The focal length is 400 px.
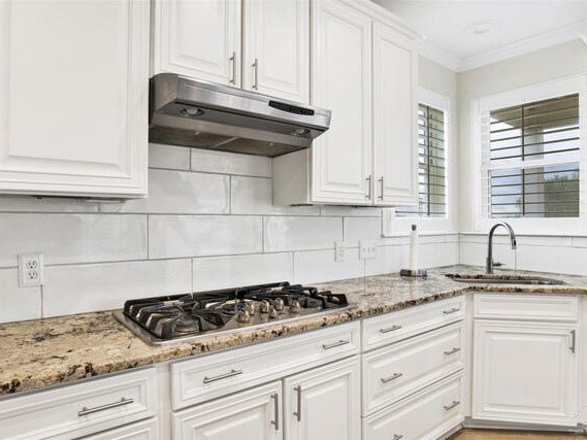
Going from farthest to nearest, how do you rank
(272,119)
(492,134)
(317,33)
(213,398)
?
(492,134) > (317,33) > (272,119) > (213,398)

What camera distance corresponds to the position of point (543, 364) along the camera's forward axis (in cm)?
230

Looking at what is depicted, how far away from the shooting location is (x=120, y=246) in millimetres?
1706

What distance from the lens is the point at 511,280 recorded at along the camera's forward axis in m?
2.71

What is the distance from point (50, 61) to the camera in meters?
1.28

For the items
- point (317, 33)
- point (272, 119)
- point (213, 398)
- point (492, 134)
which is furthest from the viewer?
point (492, 134)

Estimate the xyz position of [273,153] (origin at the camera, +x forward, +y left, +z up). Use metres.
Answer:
(2.07, 0.10, 0.34)

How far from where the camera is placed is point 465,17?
269 cm

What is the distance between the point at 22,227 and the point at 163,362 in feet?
2.58

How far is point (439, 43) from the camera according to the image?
3.11 metres

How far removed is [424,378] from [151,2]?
2085mm

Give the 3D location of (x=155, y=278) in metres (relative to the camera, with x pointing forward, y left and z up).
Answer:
(1.79, 0.61, -0.26)

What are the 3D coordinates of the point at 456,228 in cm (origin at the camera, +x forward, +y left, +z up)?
(344, -139, -7)

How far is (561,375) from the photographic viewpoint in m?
2.28

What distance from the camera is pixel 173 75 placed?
1.40 m

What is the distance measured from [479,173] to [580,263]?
100 centimetres

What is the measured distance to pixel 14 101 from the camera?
1.23 metres

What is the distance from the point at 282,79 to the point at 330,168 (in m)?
0.49

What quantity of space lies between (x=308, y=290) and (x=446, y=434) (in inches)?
48.1

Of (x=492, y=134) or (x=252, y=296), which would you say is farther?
(x=492, y=134)

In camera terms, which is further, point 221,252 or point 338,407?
point 221,252

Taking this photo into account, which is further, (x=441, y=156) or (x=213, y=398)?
(x=441, y=156)

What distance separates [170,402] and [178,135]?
102cm
